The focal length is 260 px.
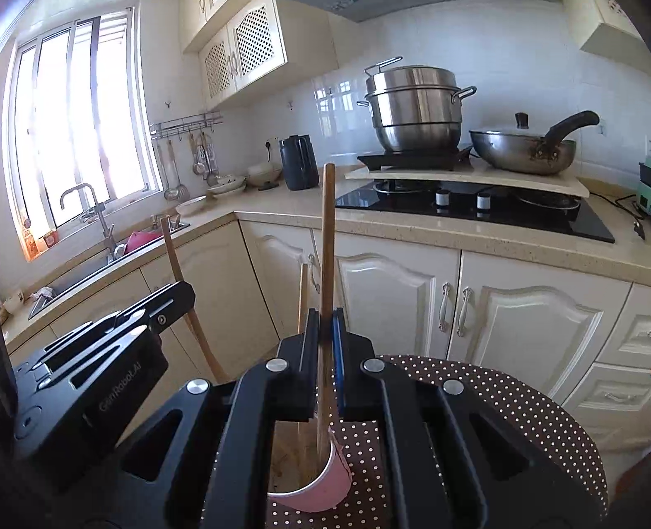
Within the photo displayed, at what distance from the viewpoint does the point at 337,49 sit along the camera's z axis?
2.906 ft

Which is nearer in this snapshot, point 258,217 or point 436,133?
point 436,133

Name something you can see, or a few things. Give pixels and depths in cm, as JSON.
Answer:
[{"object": "brown polka-dot cloth", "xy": [510, 402], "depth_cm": 21.3}, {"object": "stove", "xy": [468, 203], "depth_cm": 53.2}]

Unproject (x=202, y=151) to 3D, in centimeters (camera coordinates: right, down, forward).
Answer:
(-73.0, -66.0, 127.8)

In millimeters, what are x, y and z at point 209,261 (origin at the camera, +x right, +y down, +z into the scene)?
(-443, -8, 908)

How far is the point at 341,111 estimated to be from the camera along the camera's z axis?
3.560ft

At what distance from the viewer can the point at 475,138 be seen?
0.51 m

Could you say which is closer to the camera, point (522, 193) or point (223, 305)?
point (522, 193)

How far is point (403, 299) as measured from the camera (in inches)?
24.32

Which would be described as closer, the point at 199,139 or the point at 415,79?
the point at 415,79

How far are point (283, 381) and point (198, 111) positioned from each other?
5.338 ft

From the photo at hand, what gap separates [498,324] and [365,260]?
1.198 ft

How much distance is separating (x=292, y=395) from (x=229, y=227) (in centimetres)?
96.6

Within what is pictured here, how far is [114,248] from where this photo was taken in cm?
91.1

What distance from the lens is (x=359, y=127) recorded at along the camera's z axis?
1074mm

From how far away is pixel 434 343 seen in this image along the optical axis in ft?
2.01

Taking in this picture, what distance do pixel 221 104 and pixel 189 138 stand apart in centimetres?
27.0

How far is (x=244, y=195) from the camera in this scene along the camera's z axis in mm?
1224
